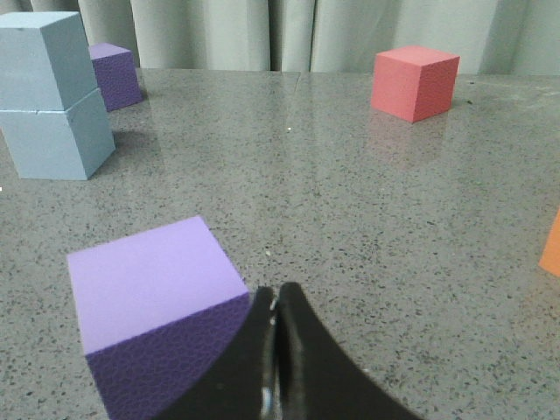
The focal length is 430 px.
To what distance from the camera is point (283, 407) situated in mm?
92

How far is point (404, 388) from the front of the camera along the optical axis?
20.0 cm

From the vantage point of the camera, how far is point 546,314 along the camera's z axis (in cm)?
23.4

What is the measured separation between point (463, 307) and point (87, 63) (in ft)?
1.11

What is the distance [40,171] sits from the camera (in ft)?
1.20

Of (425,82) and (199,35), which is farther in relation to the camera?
(199,35)

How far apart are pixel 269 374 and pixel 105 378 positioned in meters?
0.10

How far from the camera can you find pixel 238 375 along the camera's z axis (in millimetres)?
72

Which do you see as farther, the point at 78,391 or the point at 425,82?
the point at 425,82

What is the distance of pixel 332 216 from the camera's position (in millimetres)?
314

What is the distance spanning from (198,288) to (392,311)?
0.12m

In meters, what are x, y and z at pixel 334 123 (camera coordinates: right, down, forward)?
(0.061, -0.081, 0.457)

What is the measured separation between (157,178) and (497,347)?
0.28 metres

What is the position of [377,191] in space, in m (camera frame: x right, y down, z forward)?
(0.079, -0.007, 0.341)

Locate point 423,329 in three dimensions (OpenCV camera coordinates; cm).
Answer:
(7.7, 6.8, 22.8)

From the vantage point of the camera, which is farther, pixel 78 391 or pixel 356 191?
pixel 356 191

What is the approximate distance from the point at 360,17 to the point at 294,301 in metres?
0.55

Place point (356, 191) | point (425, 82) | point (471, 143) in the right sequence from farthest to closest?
point (425, 82), point (471, 143), point (356, 191)

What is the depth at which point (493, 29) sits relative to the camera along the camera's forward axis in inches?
21.86

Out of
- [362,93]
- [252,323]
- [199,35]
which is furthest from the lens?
[199,35]

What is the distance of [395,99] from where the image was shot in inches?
18.28

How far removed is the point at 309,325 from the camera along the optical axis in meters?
0.09

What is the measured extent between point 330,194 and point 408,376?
16.2 centimetres
